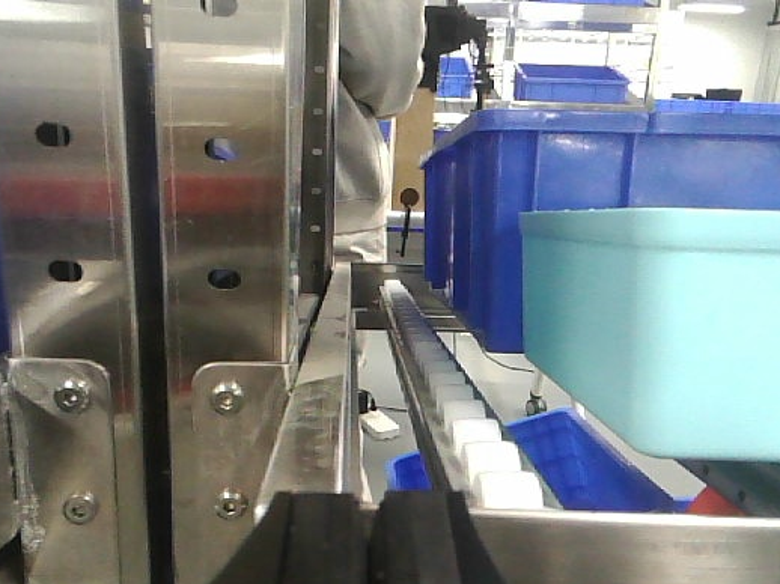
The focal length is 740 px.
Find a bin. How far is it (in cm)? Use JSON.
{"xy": [688, 330], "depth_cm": 30.3}
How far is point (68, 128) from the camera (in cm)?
26.1
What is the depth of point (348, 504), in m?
0.101
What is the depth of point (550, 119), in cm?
51.5
